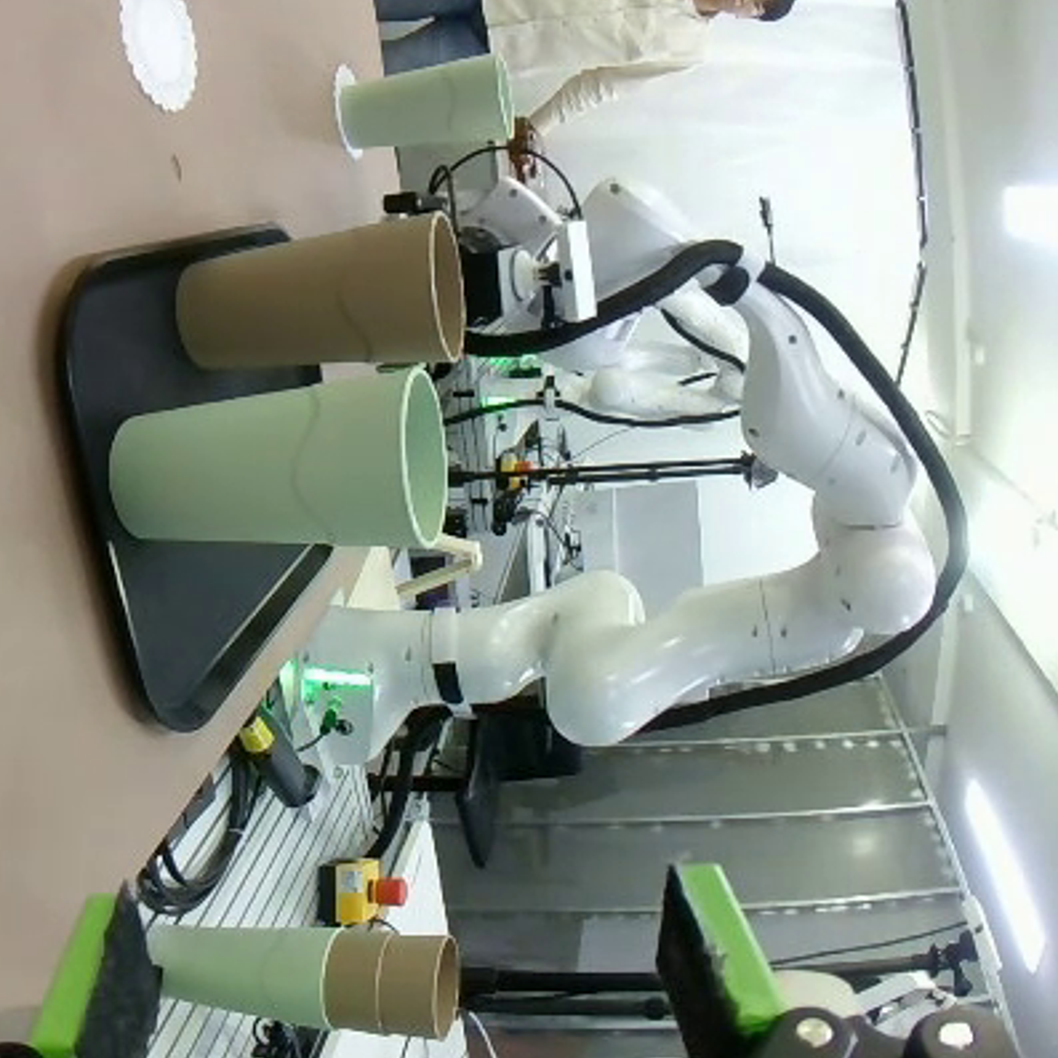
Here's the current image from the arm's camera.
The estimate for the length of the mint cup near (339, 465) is 0.168 m.
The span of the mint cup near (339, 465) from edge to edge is 0.069 m.
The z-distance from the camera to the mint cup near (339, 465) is 0.417 m.
